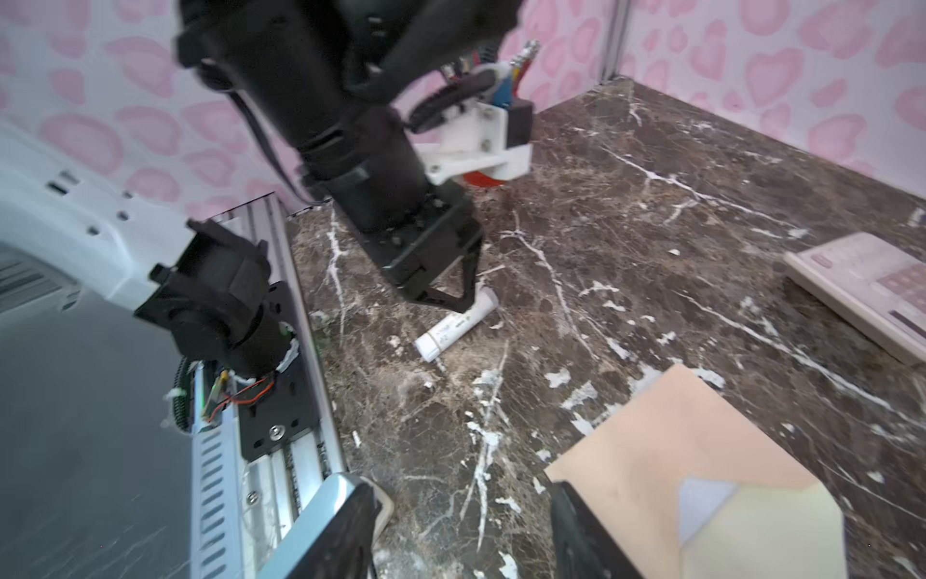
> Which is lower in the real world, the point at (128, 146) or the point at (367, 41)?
The point at (128, 146).
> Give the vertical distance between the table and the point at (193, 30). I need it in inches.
About 10.8 in.
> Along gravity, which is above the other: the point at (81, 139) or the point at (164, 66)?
The point at (164, 66).
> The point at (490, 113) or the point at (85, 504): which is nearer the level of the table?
The point at (85, 504).
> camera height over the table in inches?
About 11.9 in.
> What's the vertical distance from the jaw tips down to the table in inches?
About 7.8 in.
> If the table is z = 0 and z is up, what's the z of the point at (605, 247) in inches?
About 0.0 in.
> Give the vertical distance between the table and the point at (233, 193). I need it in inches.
About 0.9 in.
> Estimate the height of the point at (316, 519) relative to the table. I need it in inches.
About 2.4 in.
